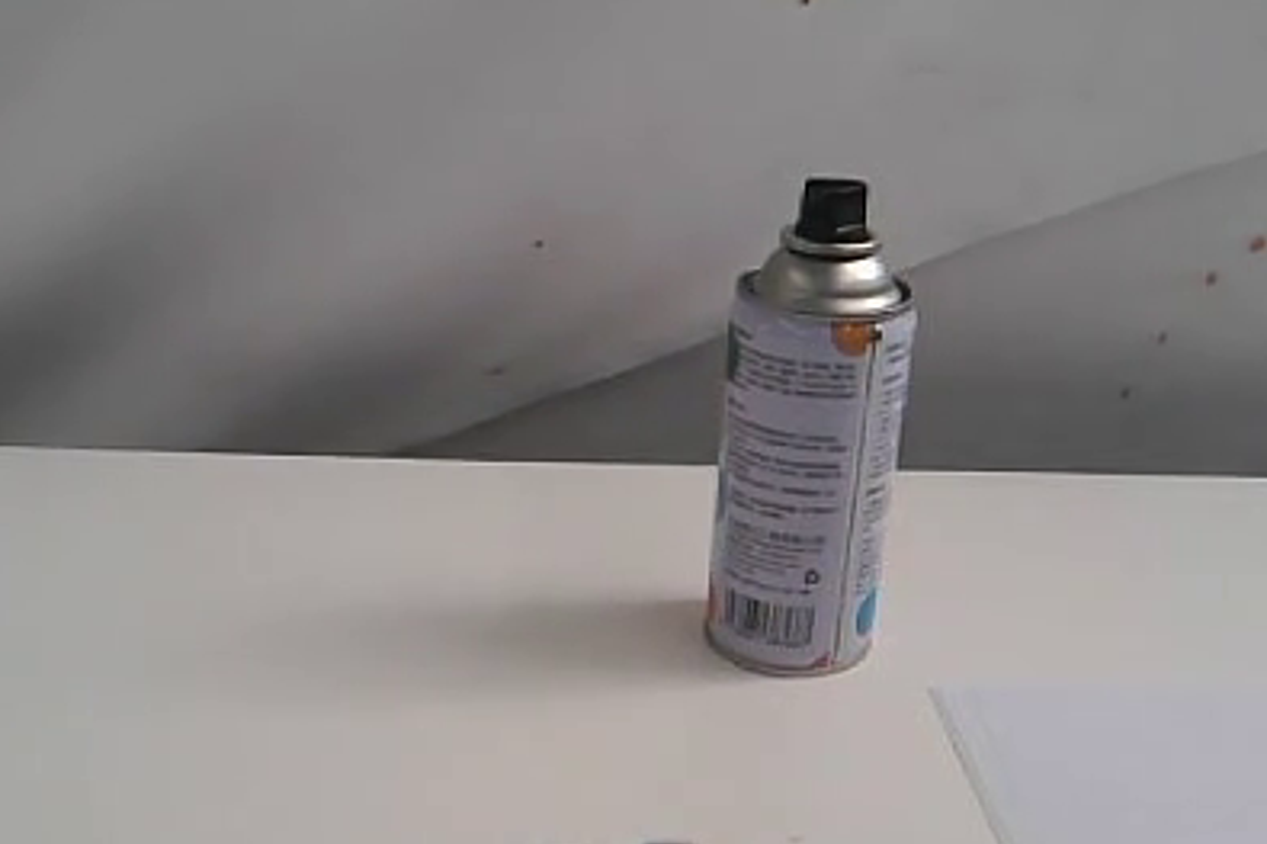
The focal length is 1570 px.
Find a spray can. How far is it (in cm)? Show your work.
Location: (822, 322)
Edges: (782, 671), (840, 180)
Apparent size = √((840 − 782)² + (671 − 180)²) = 494 px
True size ≈ 16.4 cm
Distance from the camera = focal length × true size ÷ apparent size = 1570 × 16.4 ÷ 494 = 52.1 cm
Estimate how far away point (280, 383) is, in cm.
76.4
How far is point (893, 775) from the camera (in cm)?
50.0
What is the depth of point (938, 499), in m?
0.689
